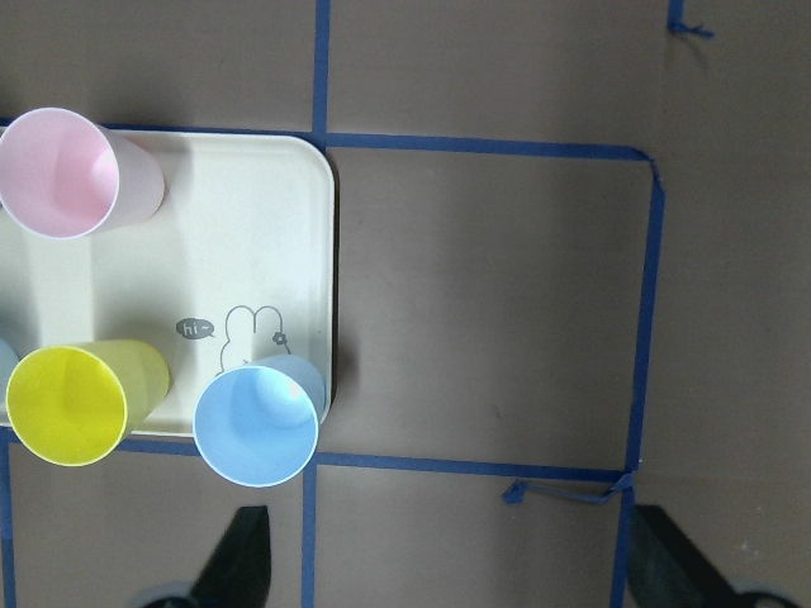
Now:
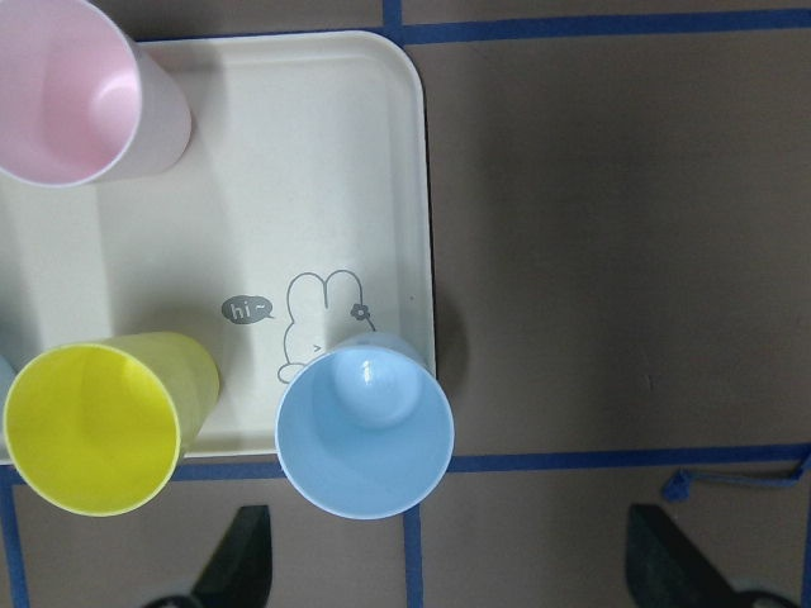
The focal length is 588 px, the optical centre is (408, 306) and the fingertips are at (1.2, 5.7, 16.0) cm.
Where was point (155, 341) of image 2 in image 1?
[120, 347]
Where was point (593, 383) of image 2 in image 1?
[455, 408]
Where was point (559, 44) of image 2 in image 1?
[440, 156]
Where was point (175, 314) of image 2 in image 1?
[141, 327]
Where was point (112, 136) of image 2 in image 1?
[104, 197]
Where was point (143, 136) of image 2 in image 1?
[124, 202]
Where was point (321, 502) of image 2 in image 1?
[222, 472]
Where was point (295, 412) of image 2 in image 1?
[214, 408]
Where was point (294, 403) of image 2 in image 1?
[213, 401]
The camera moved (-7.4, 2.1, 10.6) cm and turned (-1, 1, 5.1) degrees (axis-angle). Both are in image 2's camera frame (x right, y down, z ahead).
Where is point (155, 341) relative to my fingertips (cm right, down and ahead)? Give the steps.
Match in image 1: (120, 347)
Lens distortion: small
Without the rotation = (120, 347) rotated by (1, -1, -5.1) degrees = (112, 363)
Shift in x = 112 - 155 = -43 px
Pixels from centre = 112 - 408 = -296 px
Depth = (focal length · move right - pixels from centre · move ahead) / shift = (588 · (-7.4) - (-296) · 10.6) / (-43) = (-4351.2 - (-3137.6)) / (-43) = -1213.6 / (-43) = 28.2 cm
Right of the camera = (x - centre x) · depth / focal length = (155 - 408) · 28.2 / 588 = -12.1 cm
Down from the camera = (y - centre y) · depth / focal length = (341 - 306) · 28.2 / 588 = 1.7 cm
Offset = (right, down, depth) - fingertips = (-12.1, 1.7, 28.2) - (1.2, 5.7, 16.0) = (-13.3, -4.0, 12.2) cm
Between the fingers? no
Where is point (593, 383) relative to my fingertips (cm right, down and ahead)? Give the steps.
Match in image 1: (455, 408)
Lens distortion: small
Without the rotation = (455, 408) rotated by (1, -1, -5.1) degrees = (453, 393)
Shift in x = 453 - 593 = -140 px
Pixels from centre = 453 - 408 = 45 px
Depth = (focal length · move right - pixels from centre · move ahead) / shift = (588 · (-7.4) - 45 · 10.6) / (-140) = (-4351.2 - 477) / (-140) = -4828.2 / (-140) = 34.5 cm
Right of the camera = (x - centre x) · depth / focal length = (593 - 408) · 34.5 / 588 = 10.9 cm
Down from the camera = (y - centre y) · depth / focal length = (383 - 306) · 34.5 / 588 = 4.5 cm
Offset = (right, down, depth) - fingertips = (10.9, 4.5, 34.5) - (1.2, 5.7, 16.0) = (9.7, -1.2, 18.5) cm
Between the fingers? no
